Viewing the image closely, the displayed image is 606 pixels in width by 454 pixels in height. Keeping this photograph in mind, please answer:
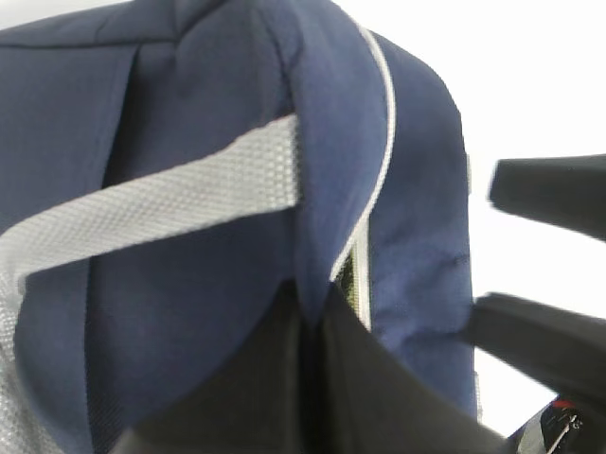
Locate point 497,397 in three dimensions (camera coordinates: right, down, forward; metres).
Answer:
(0.223, 0.213, 0.537)

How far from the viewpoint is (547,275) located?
59.1 cm

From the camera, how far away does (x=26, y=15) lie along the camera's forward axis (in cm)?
27.3

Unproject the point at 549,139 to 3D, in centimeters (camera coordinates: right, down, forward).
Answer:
(30.7, -9.0, 58.5)

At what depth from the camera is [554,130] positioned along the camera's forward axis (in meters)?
0.591

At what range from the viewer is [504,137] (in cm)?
53.2

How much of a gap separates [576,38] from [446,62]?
0.866ft

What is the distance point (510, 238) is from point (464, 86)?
0.188 metres

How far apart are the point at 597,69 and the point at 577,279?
11.44 inches

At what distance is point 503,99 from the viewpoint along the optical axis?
0.528m

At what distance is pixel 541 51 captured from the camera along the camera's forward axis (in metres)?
0.569

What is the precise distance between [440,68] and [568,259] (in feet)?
1.086

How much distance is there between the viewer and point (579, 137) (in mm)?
624

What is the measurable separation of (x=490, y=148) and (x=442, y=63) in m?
0.113

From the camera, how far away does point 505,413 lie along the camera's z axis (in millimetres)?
547

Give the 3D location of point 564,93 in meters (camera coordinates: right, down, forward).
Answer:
(0.336, -0.152, 0.602)

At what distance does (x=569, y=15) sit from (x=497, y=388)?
1.555 ft

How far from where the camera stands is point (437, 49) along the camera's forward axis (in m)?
0.467
